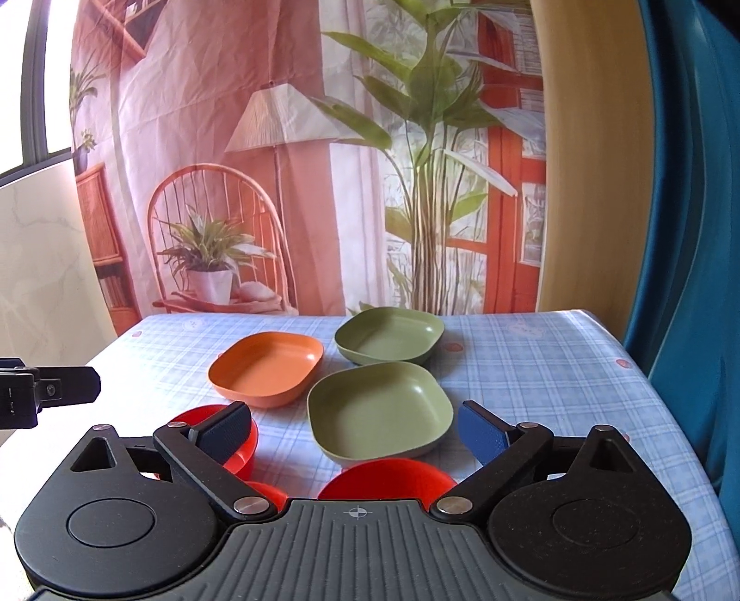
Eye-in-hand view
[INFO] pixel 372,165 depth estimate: 57.5 cm
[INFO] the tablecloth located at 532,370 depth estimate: 42.2 cm
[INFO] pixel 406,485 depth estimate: 26.9 cm
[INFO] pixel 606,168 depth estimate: 45.3 cm
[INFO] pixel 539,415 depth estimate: 34.8 cm
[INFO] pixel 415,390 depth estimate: 40.2 cm
